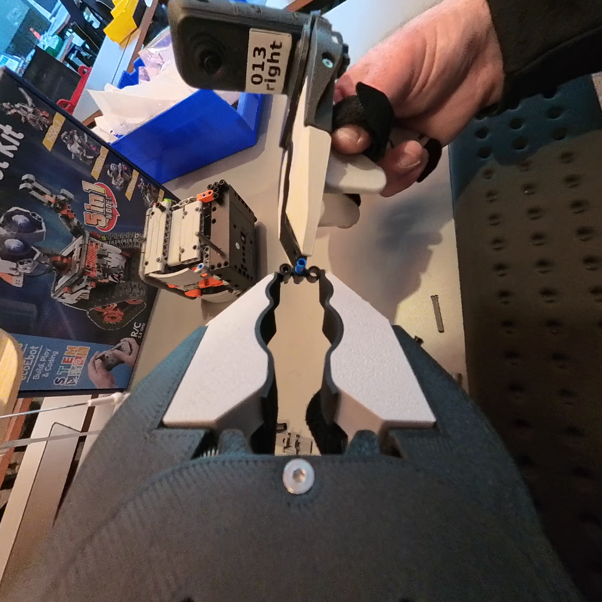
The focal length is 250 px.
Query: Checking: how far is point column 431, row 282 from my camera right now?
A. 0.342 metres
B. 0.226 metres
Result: B
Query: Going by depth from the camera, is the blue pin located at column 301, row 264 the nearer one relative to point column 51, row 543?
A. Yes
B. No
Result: B
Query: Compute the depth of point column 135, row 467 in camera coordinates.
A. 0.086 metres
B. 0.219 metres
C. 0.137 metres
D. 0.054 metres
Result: D
